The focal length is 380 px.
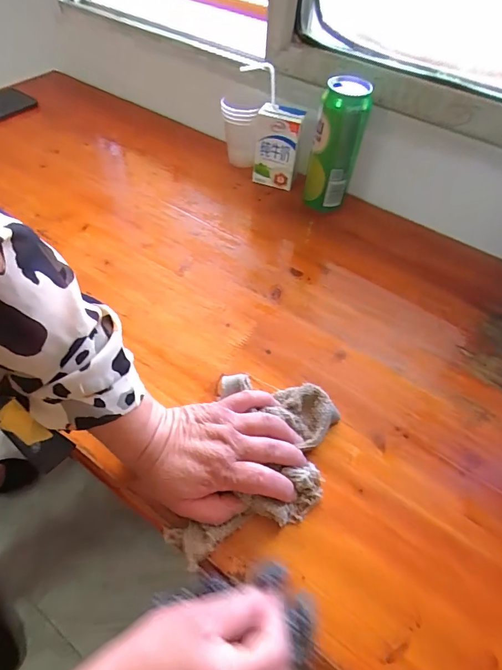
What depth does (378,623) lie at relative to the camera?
29.3 cm

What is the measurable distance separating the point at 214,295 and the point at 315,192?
230 millimetres

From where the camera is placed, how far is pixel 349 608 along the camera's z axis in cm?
29.8

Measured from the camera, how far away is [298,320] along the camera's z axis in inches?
18.41

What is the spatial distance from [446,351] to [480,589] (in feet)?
0.786

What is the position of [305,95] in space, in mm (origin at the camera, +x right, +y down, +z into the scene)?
(82, -364, 577)

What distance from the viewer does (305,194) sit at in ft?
1.913

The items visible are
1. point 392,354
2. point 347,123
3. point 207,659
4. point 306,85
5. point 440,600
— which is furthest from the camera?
point 306,85

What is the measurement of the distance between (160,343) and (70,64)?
29.17 inches

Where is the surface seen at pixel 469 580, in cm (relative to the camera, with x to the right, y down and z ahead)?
(17.9, 20.1, 31.2)

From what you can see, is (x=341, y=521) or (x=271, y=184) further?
(x=271, y=184)

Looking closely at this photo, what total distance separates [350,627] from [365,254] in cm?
42.8

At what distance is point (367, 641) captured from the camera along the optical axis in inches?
11.26

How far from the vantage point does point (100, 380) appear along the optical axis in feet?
0.893

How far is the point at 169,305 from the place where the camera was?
1.537 feet

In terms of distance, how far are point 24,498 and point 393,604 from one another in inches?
39.91

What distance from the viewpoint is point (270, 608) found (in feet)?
0.897

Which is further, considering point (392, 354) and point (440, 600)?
point (392, 354)

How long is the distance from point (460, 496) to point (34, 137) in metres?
0.807

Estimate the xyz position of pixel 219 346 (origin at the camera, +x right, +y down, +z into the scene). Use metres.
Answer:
(-0.036, 0.013, 0.437)

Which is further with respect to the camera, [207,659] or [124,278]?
[124,278]

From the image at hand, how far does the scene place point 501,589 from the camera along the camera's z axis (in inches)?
12.12

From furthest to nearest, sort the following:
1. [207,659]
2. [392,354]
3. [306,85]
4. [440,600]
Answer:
[306,85], [392,354], [440,600], [207,659]
